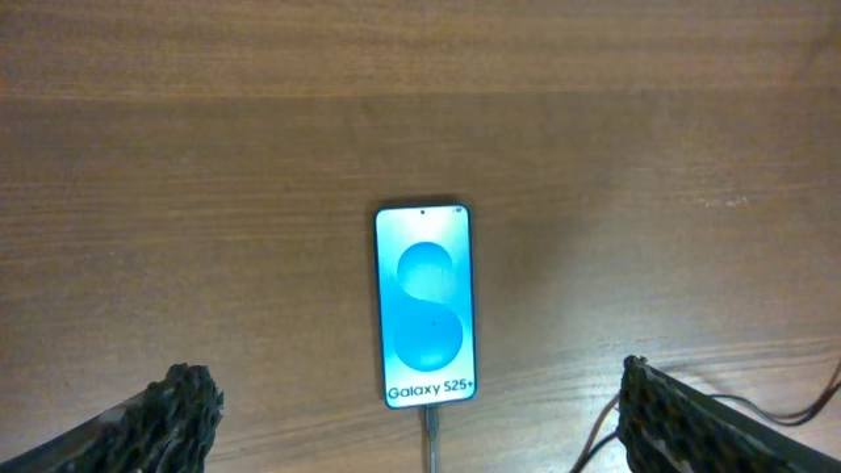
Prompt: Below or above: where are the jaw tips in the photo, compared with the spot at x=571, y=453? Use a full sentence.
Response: The jaw tips appear above the spot at x=571, y=453 in the photo.

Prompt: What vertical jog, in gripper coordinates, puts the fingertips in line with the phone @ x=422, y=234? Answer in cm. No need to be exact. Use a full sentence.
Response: For the arm to point straight at the phone @ x=422, y=234, its up/down shift in the end effector's frame is 7 cm down.

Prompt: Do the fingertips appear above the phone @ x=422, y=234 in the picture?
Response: No.

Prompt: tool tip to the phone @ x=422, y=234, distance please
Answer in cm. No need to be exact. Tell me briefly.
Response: Straight-line range from the fingertips to the phone @ x=422, y=234: 23 cm.

